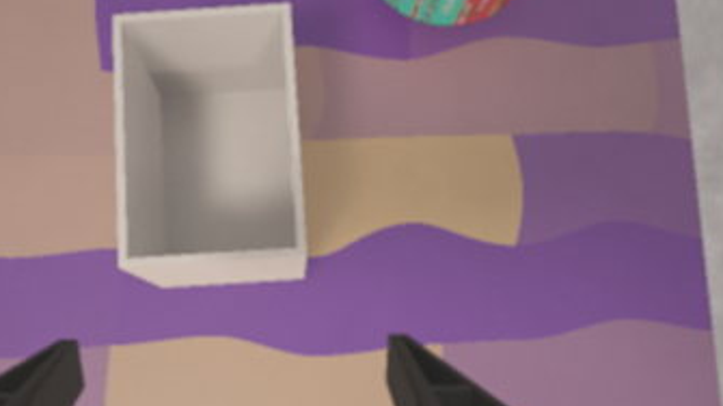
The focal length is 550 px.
Question for the scene: gripper goes 6.4 cm ahead in its facing direction — is the bin at pixel (208, 145) still beyond it? (Y/N)
Answer:
Y
Question for the scene: gripper goes 6 cm ahead in its facing direction — is pixel (147, 24) still beyond it? (Y/N)
Answer:
Y
how far left or right do the fingers have to go to be in line with the bin at pixel (208, 145)
[centimeters] Round it. Tell me briefly.
Answer:
Approximately 2 cm to the left.
right shift needed to reach pixel (147, 24)? (Y/N)
Answer:
N
For pixel (147, 24), give the up-or-down offset from the gripper's boresight in the wrist image. [centimeters] Round it. Tell me briefly.
Answer:
Looks like 8 cm up.
